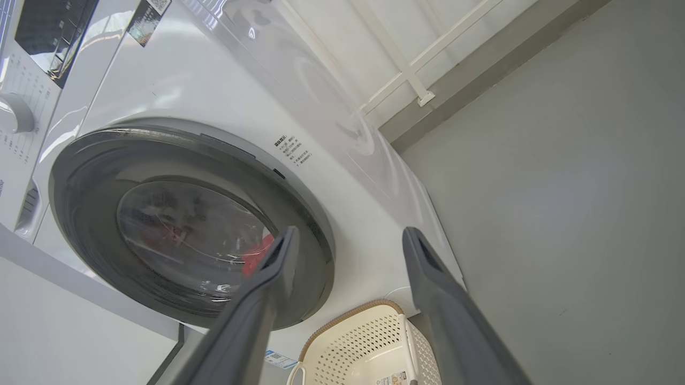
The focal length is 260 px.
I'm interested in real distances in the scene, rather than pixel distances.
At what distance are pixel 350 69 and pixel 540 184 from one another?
0.805 m

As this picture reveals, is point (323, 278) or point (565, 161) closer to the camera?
point (323, 278)

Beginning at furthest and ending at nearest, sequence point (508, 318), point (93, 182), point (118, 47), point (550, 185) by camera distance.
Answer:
point (550, 185) → point (508, 318) → point (93, 182) → point (118, 47)

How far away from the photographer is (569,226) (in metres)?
0.476

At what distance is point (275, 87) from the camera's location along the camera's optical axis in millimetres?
342

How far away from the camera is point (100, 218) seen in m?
0.419

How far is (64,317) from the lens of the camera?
1208 mm

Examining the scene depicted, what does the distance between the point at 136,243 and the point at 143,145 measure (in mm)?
272

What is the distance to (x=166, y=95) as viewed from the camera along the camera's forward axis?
1.048 ft

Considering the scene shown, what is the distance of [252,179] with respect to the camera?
0.333 m

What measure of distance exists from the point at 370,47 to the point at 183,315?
3.486ft

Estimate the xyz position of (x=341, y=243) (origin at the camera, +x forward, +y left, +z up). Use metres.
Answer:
(0.449, -0.003, -0.091)

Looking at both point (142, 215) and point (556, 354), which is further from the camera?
point (142, 215)

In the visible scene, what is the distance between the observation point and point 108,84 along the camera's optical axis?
0.315 metres

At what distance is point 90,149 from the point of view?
0.324 m

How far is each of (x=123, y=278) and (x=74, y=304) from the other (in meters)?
1.167

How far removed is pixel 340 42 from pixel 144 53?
0.872m

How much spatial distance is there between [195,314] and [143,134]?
1.364 ft

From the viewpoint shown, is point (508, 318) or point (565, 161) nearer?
point (508, 318)

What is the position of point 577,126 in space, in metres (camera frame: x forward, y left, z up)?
(0.599, -0.566, 0.153)

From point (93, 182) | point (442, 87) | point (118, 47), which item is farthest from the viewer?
point (442, 87)

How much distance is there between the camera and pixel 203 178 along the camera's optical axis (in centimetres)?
35.9

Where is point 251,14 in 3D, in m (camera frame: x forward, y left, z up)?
(0.429, 0.147, 0.295)
